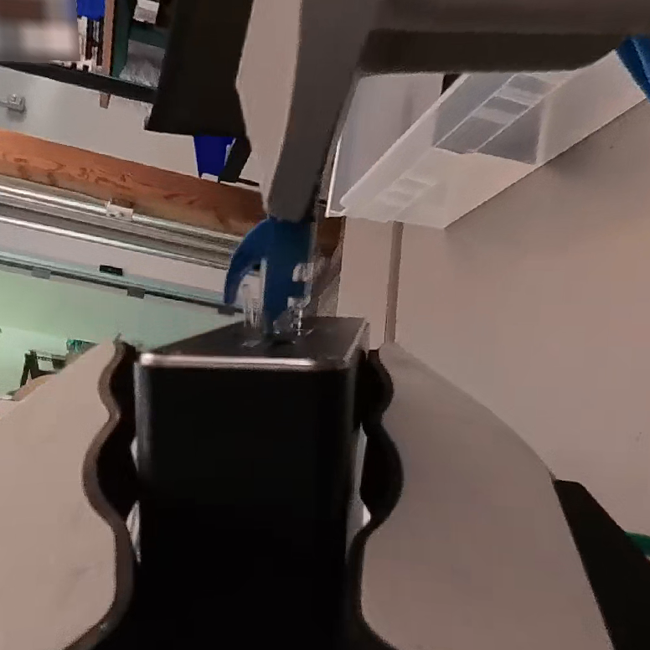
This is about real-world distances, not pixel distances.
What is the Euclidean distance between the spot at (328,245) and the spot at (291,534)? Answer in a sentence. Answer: Going straight from the spot at (328,245) to the spot at (291,534) covers 139.2 inches.
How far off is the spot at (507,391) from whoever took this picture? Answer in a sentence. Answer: The distance from the camera to the spot at (507,391) comes out to 17.8 inches.
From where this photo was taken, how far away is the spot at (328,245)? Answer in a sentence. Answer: The spot at (328,245) is at a depth of 141.5 inches.
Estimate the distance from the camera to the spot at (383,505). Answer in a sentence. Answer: From the viewpoint of this photo, the spot at (383,505) is 3.9 inches away.
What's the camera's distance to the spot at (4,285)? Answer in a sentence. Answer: Seen from the camera, the spot at (4,285) lies at a depth of 176.8 inches.
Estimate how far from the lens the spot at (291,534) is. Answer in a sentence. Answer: The distance from the camera to the spot at (291,534) is 3.2 inches.
